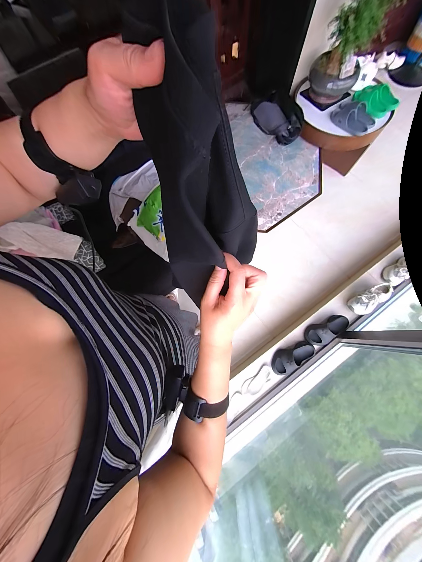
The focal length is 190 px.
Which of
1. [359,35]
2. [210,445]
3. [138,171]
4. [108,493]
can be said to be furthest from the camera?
[359,35]

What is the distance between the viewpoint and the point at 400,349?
73.7 centimetres

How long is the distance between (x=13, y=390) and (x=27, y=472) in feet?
0.178

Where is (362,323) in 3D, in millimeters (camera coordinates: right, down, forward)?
(930, 258, 1144)

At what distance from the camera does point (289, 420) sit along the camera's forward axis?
1065 mm

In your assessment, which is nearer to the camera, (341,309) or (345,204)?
(341,309)

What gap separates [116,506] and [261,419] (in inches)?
45.18

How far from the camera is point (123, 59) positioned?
13.4cm

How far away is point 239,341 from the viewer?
4.432ft

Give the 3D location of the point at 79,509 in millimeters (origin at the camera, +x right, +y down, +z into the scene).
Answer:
(-88, 153, 125)

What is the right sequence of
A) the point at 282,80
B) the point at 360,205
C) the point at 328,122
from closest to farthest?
the point at 328,122 < the point at 282,80 < the point at 360,205

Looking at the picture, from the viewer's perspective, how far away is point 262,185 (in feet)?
4.327

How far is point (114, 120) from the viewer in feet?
0.613

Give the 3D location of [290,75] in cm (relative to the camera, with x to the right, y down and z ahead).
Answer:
(62.1, -160.1, 145.4)

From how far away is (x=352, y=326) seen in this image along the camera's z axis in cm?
114.2

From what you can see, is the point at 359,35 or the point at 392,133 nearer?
the point at 359,35

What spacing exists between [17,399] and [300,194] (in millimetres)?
1573

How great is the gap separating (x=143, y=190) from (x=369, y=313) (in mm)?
1451

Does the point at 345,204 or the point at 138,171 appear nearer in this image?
the point at 138,171

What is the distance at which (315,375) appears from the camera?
1.103 meters

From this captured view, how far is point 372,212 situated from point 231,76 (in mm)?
1686

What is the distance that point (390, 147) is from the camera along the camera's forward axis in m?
1.757

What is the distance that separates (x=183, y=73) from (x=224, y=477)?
5.223 feet
